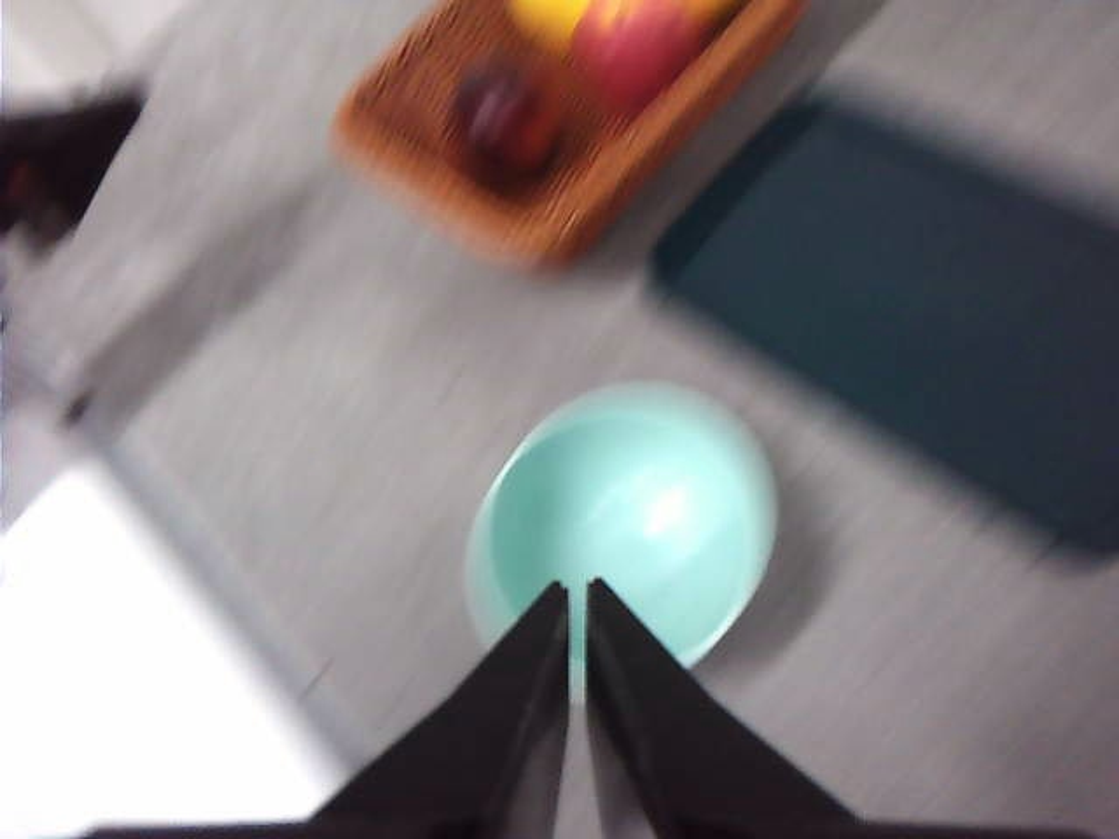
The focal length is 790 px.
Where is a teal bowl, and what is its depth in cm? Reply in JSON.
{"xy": [639, 488], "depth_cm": 37.1}
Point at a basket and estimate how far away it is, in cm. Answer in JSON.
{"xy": [394, 131], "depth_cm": 50.0}
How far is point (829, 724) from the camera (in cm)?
31.9
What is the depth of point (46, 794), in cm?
39.2
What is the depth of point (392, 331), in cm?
47.4
